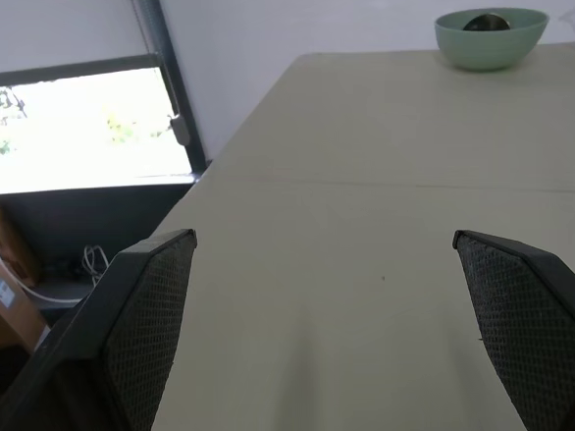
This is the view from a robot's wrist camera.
Of the point at [114, 430] and the point at [188, 132], the lower depth value goes to the point at [114, 430].
Of the point at [165, 275] and the point at [131, 12], the lower depth value goes to the point at [165, 275].
The camera is separated from the point at [161, 287] by 8 centimeters.
Straight-line distance, the point at [188, 132] to the point at [136, 283]: 106 centimeters.
Seen from the camera, the point at [136, 283] lies at a depth of 7 centimeters.
The distance between the lens and the point at [162, 269] is 8 centimeters.
